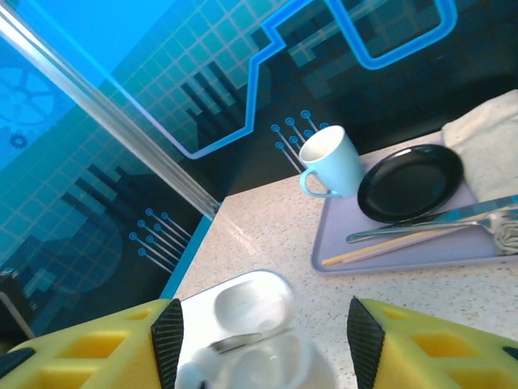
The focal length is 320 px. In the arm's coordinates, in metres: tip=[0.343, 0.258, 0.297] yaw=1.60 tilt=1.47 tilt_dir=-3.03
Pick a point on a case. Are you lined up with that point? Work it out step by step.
Case: pixel (247, 306)
Going straight down, the gripper lands at: (292, 337)
Offset right in the image ≈ -0.011 m
Offset up in the image ≈ 0.010 m
Image right, in the arm's axes = (cos(yaw), sin(yaw)) = (cos(1.60), sin(1.60)) = (-0.029, 1.000)
Image up, in the arm's axes = (-sin(yaw), cos(yaw)) = (-1.000, -0.029)
Move = offset right × image right + offset up × image up = -0.011 × (-0.029, 1.000) + 0.010 × (-1.000, -0.029) = (-0.010, -0.011) m
New position = tip + move = (0.343, 0.258) + (-0.010, -0.011) = (0.333, 0.247) m
Length of the move = √((-0.010)² + (-0.011)²) = 0.015 m
Lined up (within 0.02 m)? 0.015 < 0.02, so yes
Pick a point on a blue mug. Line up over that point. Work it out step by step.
Blue mug: pixel (331, 166)
Going straight down, the gripper lands at: (292, 337)
Offset right in the image ≈ -0.011 m, ignoring height (the point only appears right of the landing spot because of the viewpoint)
Offset up in the image ≈ 0.377 m
Image right, in the arm's axes = (cos(yaw), sin(yaw)) = (cos(1.60), sin(1.60)) = (-0.029, 1.000)
Image up, in the arm's axes = (-sin(yaw), cos(yaw)) = (-1.000, -0.029)
Move = offset right × image right + offset up × image up = -0.011 × (-0.029, 1.000) + 0.377 × (-1.000, -0.029) = (-0.377, -0.022) m
New position = tip + move = (0.343, 0.258) + (-0.377, -0.022) = (-0.034, 0.236) m
Length of the move = √((-0.377)² + (-0.022)²) = 0.378 m
Lined up already (within 0.02 m)? 0.378 ≥ 0.02, so no
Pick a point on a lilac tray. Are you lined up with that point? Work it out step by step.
Lilac tray: pixel (405, 253)
Going straight down, the gripper lands at: (292, 337)
Offset right in the image ≈ 0.019 m
Offset up in the image ≈ 0.239 m
Image right, in the arm's axes = (cos(yaw), sin(yaw)) = (cos(1.60), sin(1.60)) = (-0.029, 1.000)
Image up, in the arm's axes = (-sin(yaw), cos(yaw)) = (-1.000, -0.029)
Move = offset right × image right + offset up × image up = 0.019 × (-0.029, 1.000) + 0.239 × (-1.000, -0.029) = (-0.240, 0.012) m
New position = tip + move = (0.343, 0.258) + (-0.240, 0.012) = (0.103, 0.270) m
Length of the move = √((-0.240)² + 0.012²) = 0.240 m
Lined up (within 0.02 m)? 0.240 ≥ 0.02, so no
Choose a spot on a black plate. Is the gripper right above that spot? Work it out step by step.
Black plate: pixel (409, 182)
Going straight down, the gripper lands at: (292, 337)
Offset right in the image ≈ 0.072 m
Offset up in the image ≈ 0.341 m
Image right, in the arm's axes = (cos(yaw), sin(yaw)) = (cos(1.60), sin(1.60)) = (-0.029, 1.000)
Image up, in the arm's axes = (-sin(yaw), cos(yaw)) = (-1.000, -0.029)
Move = offset right × image right + offset up × image up = 0.072 × (-0.029, 1.000) + 0.341 × (-1.000, -0.029) = (-0.343, 0.062) m
New position = tip + move = (0.343, 0.258) + (-0.343, 0.062) = (0.000, 0.320) m
Length of the move = √((-0.343)² + 0.062²) = 0.349 m
Lined up (within 0.02 m)? 0.349 ≥ 0.02, so no
